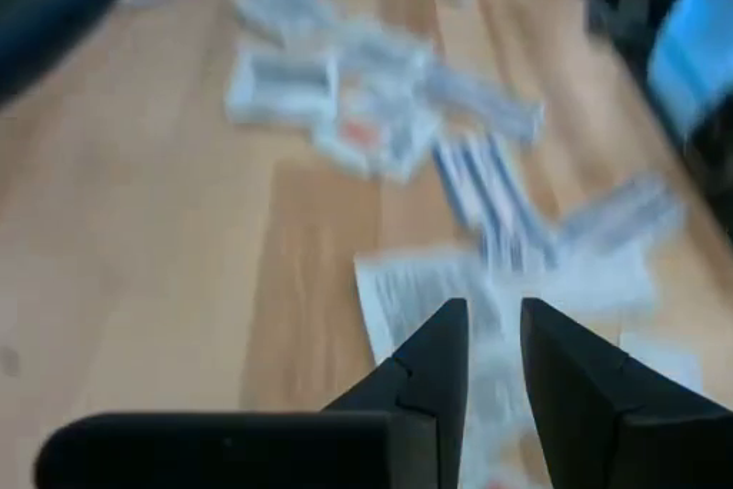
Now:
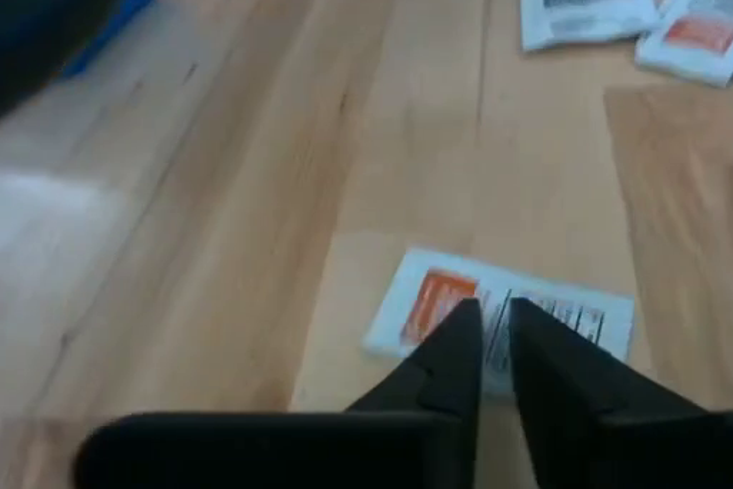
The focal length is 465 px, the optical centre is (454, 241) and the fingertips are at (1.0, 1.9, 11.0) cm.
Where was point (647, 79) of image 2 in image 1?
[313, 159]
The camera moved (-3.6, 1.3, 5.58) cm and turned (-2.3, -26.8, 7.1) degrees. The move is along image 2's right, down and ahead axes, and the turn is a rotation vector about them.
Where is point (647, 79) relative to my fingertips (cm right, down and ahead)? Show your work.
Same point in image 1: (313, 159)
Lens distortion: small
With the camera's turn undone = (313, 159) rotated by (2.3, 26.8, -7.1) degrees = (525, 147)
Disparity in x = 525 - 647 = -122 px
Pixels from centre = 525 - 454 = 71 px
Depth = (focal length * move right - pixels from centre * move ahead) / disparity = (465 * (-3.6) - 71 * 5.58) / (-122) = (-1674 - 396.18) / (-122) = -2070.18 / (-122) = 17.0 cm
Right of the camera = (x - centre x) * depth / focal length = (647 - 454) * 17.0 / 465 = 7.1 cm
Down from the camera = (y - centre y) * depth / focal length = (79 - 241) * 17.0 / 465 = -5.9 cm
Offset = (right, down, depth) - fingertips = (7.1, -5.9, 17.0) - (1.0, 1.9, 11.0) = (6.1, -7.8, 6.0) cm
Is that point where the fingertips would close? no
